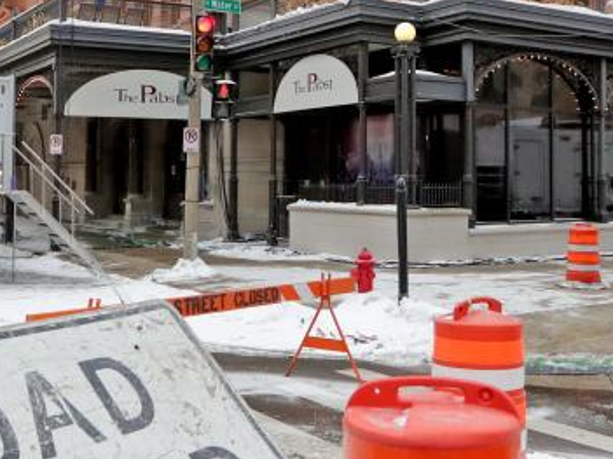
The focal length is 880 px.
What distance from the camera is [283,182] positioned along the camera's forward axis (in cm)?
2477

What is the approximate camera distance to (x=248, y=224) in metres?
24.9

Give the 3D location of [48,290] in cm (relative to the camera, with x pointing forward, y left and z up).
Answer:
(1475, 412, -95)

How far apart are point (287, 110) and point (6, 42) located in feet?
37.5

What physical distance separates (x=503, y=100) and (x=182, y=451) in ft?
61.2

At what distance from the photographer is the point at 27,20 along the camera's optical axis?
25745 millimetres

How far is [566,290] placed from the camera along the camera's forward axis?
548 inches

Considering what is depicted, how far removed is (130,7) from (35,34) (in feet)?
9.19

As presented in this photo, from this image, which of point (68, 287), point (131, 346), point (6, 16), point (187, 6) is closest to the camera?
point (131, 346)

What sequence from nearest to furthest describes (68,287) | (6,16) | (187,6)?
(68,287) < (187,6) < (6,16)

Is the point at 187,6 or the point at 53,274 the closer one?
the point at 53,274

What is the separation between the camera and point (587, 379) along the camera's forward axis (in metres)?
8.39

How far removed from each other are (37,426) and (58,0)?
71.6 feet

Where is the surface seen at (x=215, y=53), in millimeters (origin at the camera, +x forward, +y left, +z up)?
(15616, 1584, 3127)

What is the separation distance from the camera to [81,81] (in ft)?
76.6

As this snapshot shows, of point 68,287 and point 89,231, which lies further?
point 89,231

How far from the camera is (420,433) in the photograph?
2586 millimetres

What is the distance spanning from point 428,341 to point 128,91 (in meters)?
14.7

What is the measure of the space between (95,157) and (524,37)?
16258 millimetres

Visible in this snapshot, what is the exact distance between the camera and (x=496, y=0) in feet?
60.1

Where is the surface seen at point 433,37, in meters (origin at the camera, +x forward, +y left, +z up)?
(19.45, -2.87, 4.32)

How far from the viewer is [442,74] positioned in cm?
1945

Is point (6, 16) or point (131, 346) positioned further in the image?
point (6, 16)
